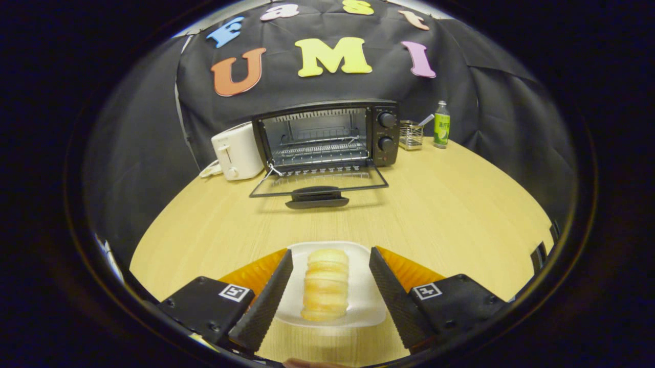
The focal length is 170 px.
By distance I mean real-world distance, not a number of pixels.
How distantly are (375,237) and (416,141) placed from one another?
0.443 meters

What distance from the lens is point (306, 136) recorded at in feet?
1.814

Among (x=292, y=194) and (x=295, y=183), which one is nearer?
(x=292, y=194)

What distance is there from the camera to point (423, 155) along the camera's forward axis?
470 millimetres

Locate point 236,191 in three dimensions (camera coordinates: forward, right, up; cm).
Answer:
(39.4, -25.1, -0.3)

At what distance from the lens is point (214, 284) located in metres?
0.063

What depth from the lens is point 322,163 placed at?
14.66 inches

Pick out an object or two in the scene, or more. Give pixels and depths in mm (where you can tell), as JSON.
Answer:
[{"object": "bread", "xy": [325, 284]}, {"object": "bottle", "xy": [441, 124], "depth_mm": 458}]

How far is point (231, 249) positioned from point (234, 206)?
0.142 m

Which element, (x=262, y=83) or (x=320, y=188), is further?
(x=262, y=83)

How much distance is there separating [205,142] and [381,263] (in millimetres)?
971

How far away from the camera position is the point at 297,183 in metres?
0.390

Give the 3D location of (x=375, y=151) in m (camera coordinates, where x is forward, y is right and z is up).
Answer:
(0.369, 0.101, 0.103)

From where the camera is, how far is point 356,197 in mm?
326

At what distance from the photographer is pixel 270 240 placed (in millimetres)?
242

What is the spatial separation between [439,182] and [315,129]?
1.411 ft

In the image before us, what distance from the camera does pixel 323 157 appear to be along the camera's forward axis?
0.400 meters

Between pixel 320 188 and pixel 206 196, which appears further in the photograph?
pixel 206 196
